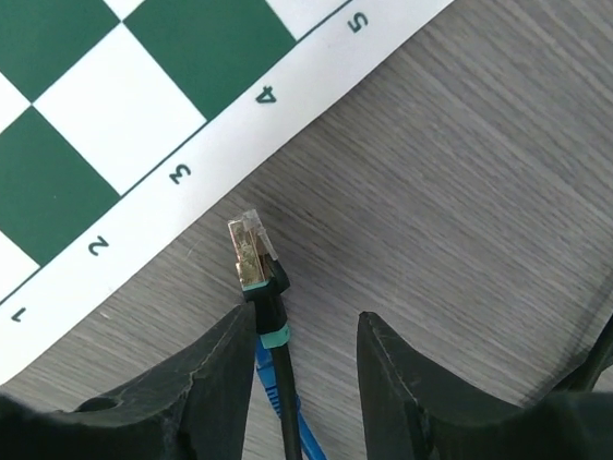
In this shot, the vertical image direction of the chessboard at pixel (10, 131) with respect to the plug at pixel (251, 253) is up.
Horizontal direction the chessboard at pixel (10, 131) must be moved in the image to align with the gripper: right.
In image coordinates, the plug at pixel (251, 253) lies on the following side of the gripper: left.
